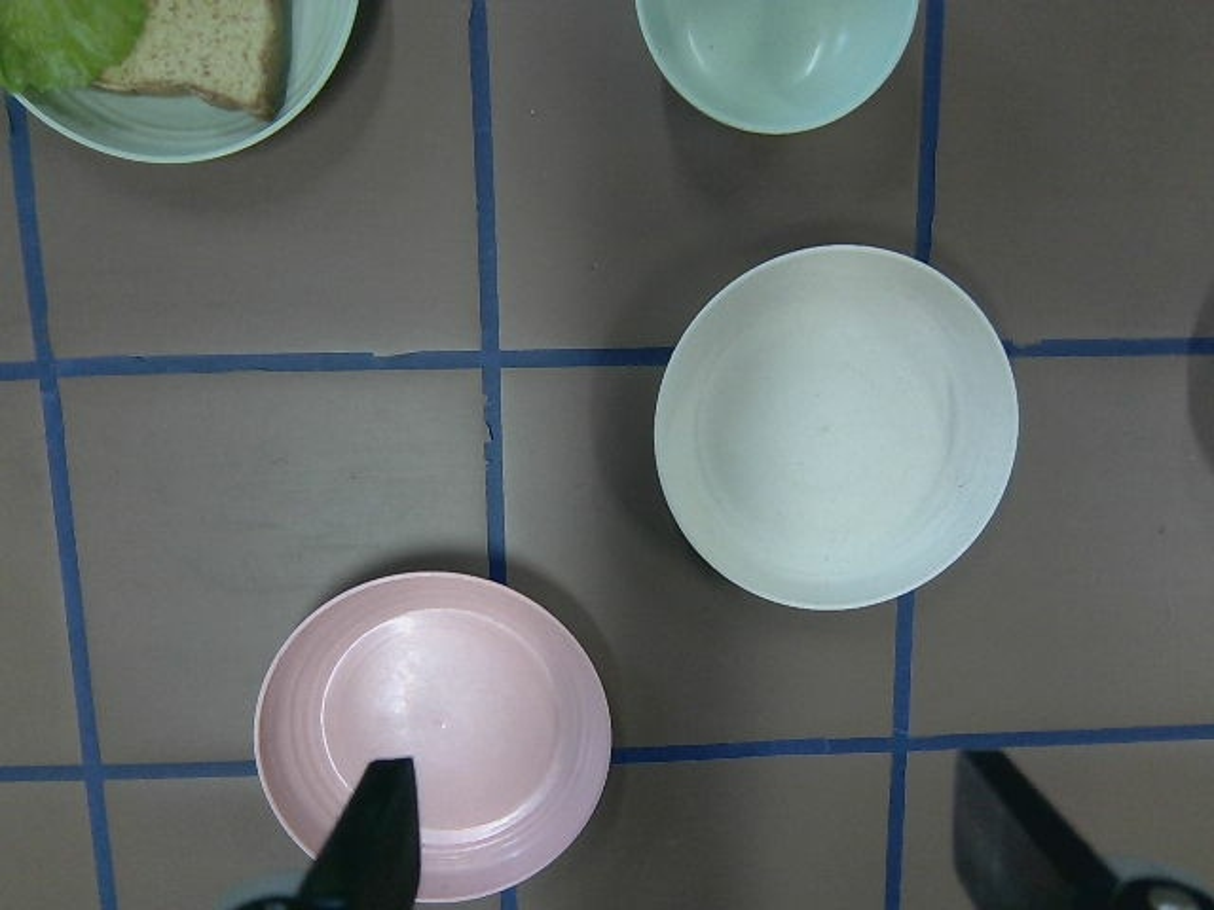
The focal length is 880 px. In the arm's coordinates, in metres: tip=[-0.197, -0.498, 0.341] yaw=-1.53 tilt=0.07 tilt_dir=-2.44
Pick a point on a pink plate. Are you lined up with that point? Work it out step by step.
Pink plate: at (441, 668)
Where the gripper would land: (608, 460)
Offset right in the picture ≈ -0.102 m
Offset up in the picture ≈ -0.124 m
Picture right, in the arm's axes = (cos(yaw), sin(yaw)) = (cos(-1.53), sin(-1.53)) = (0.041, -0.999)
Picture up, in the arm's axes = (-sin(yaw), cos(yaw)) = (0.999, 0.041)
Move = offset right * picture right + offset up * picture up = -0.102 * (0.041, -0.999) + (-0.124) * (0.999, 0.041) = (-0.128, 0.097) m
New position = tip + move = (-0.197, -0.498) + (-0.128, 0.097) = (-0.325, -0.401) m
Distance to move = sqrt((-0.128)^2 + 0.097^2) = 0.161 m
Lined up (within 0.02 m)? 0.161 >= 0.02, so no
